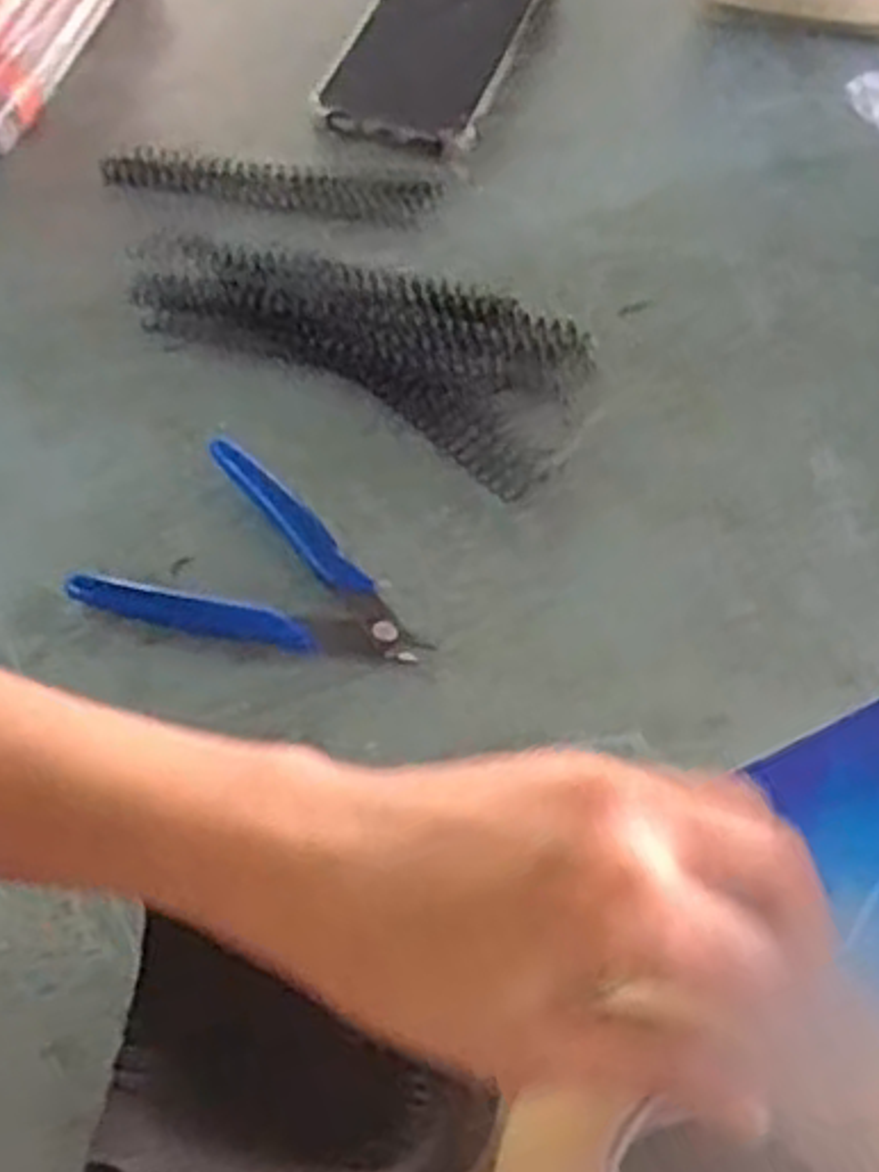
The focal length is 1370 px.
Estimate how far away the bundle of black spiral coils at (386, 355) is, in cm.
57.8
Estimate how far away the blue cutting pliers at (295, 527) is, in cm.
50.7
